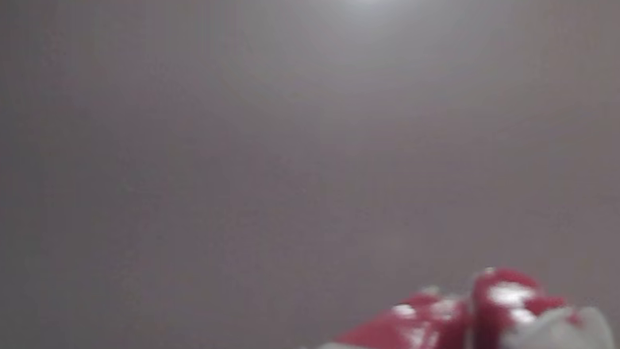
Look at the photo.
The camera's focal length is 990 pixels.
> Looking at this photo, what's the depth of pixel (583, 203)?
approximately 36.1 inches
> If I'm looking through this camera, how far away is pixel (591, 53)?
approximately 36.7 inches
> What depth does the camera see pixel (283, 88) at?
approximately 37.3 inches
> How far away does pixel (171, 186) sit from the point where this was shot?
approximately 37.2 inches
> Is pixel (479, 207) more than 15 inches from where the picture was taken?
yes
> Pixel (283, 88) is how far from pixel (583, 203)?
approximately 12.2 inches
> What's the depth of pixel (30, 125) in this frame?
approximately 37.7 inches
